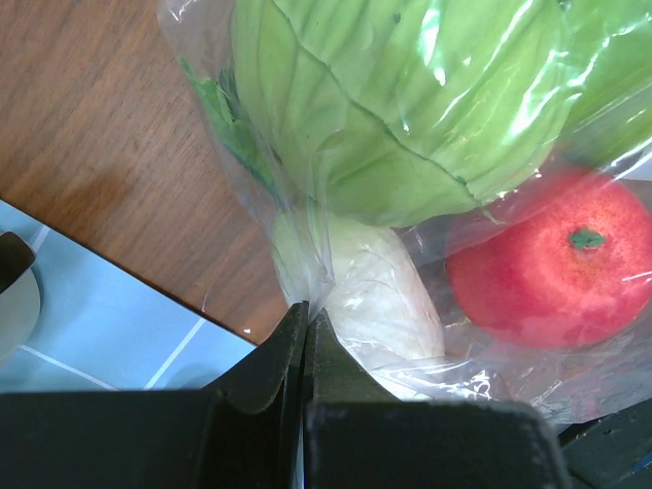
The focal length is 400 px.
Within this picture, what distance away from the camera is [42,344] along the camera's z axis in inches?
8.17

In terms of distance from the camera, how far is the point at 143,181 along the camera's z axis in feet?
0.592

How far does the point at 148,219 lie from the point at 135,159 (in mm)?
28

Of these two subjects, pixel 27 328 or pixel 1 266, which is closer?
pixel 1 266

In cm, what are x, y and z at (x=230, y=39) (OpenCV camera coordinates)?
(-3.7, -7.9, 15.5)

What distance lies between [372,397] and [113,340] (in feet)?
0.596

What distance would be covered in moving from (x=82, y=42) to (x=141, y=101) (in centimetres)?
2.8

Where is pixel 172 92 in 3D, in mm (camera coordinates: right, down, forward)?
(-64, -63, 167)

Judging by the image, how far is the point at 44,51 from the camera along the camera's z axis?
15.7cm

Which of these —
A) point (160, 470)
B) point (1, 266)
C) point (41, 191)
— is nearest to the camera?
point (160, 470)

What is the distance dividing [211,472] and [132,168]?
16.9 centimetres

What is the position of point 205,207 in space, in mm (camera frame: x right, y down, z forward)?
(-56, -17, 188)

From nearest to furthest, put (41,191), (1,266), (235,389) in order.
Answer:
(235,389) → (1,266) → (41,191)

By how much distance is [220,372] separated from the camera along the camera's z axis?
22.3cm

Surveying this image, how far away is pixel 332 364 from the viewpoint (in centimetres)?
9.4

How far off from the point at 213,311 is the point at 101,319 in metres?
0.056

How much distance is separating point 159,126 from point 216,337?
4.30 inches

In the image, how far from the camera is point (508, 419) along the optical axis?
0.111 ft

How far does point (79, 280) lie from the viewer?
7.68 inches

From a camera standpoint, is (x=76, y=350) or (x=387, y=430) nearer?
(x=387, y=430)

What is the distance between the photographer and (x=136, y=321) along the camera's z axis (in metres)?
0.207

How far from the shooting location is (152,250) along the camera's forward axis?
194 mm

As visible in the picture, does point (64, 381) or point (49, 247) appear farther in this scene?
point (64, 381)
